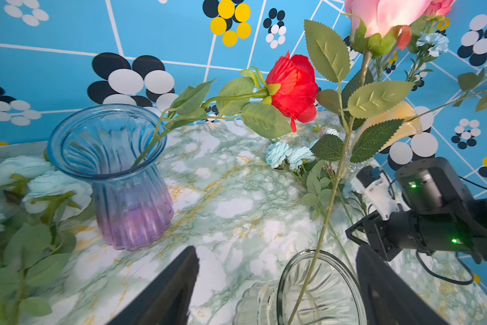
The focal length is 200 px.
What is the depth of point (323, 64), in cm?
18.8
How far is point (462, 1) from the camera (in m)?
0.548
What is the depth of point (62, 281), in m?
0.290
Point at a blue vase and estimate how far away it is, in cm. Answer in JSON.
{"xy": [117, 176], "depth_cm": 20.0}
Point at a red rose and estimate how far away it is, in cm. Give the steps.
Position in the image: (293, 92)
Edges: (272, 97), (317, 85)
Span in the image = √((317 − 272)² + (97 − 85)²) = 47 px
Actual span ≈ 5.0 cm
Depth = focal length × actual span / span in the image = 200 × 5.0 / 47 = 21.3 cm
